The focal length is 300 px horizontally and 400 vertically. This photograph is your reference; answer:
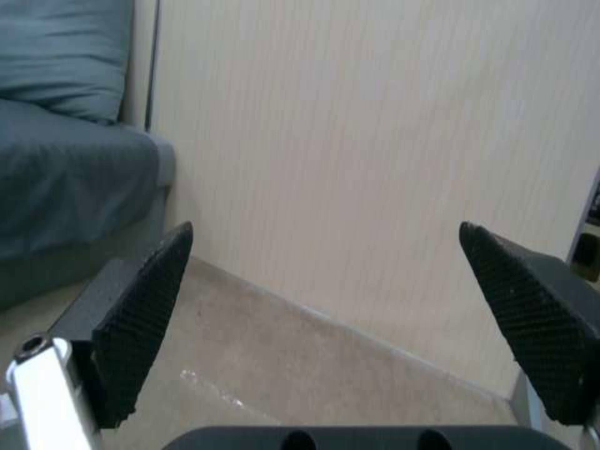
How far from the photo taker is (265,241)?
1065mm

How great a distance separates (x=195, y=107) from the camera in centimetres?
104.8

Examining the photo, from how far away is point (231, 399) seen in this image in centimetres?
66.4

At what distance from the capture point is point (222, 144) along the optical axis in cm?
104.5

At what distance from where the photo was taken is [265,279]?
109.3 cm

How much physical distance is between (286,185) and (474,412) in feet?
2.51

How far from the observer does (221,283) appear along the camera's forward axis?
1.05 metres

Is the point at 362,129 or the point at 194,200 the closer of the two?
the point at 362,129

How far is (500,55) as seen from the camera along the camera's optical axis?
31.02 inches

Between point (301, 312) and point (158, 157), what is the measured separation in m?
0.62

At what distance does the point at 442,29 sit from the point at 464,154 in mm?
262

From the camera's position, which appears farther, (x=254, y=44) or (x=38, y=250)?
(x=254, y=44)

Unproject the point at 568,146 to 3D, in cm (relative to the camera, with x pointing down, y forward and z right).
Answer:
(-15.3, 78.3, 69.2)

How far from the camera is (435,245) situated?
0.92m

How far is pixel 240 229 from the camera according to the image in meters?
1.08

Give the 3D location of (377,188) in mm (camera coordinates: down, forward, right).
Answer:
(-85, 933, 232)

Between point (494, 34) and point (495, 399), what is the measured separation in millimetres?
818

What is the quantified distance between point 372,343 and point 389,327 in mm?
71

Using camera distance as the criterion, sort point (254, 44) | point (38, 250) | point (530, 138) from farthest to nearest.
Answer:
point (254, 44)
point (530, 138)
point (38, 250)

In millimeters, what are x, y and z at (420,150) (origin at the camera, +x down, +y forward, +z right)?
(-162, 881, 346)

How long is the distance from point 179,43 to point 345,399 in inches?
38.79

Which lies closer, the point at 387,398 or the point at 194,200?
the point at 387,398

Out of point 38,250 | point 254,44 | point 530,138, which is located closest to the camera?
point 38,250
